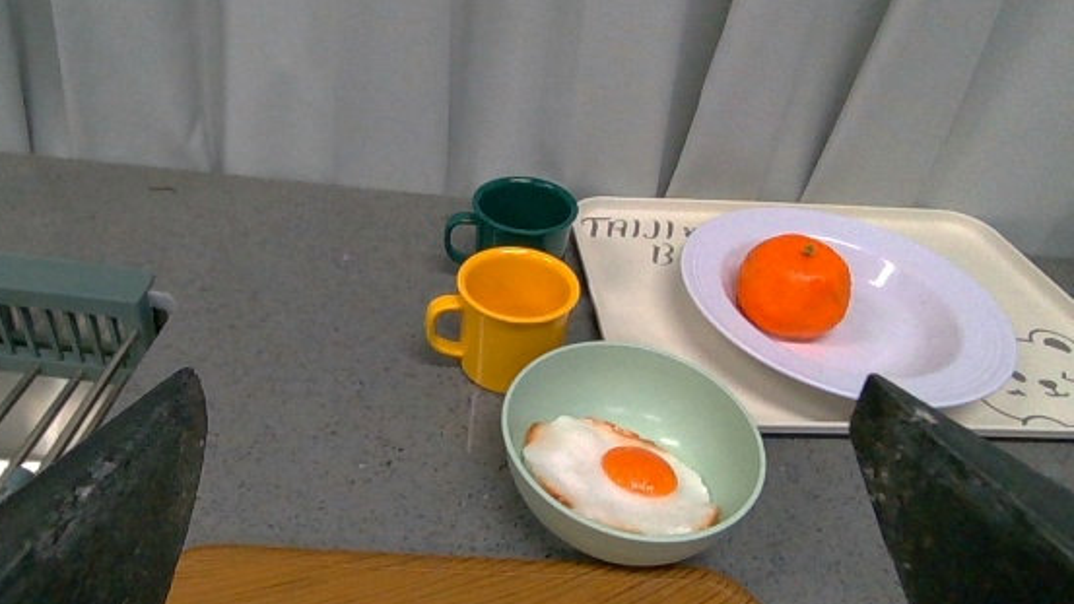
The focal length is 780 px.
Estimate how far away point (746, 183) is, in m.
0.67
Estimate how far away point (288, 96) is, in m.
0.67
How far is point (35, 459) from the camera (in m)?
0.50
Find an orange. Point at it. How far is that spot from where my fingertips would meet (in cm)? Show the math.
Where the fingertips would meet: pixel (530, 396), depth: about 10.2 cm
Orange: pixel (795, 284), depth: about 51.4 cm
Forward = object depth - fingertip depth = 51.4 - 10.2 = 41.2 cm
Right of the fingertips: about 21.9 cm
Down from the fingertips: about 0.1 cm
Total distance = sqrt(forward^2 + right^2 + down^2) = sqrt(41.2^2 + 21.9^2 + 0.1^2) = 46.7 cm
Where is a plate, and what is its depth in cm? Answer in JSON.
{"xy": [921, 327], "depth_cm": 57.1}
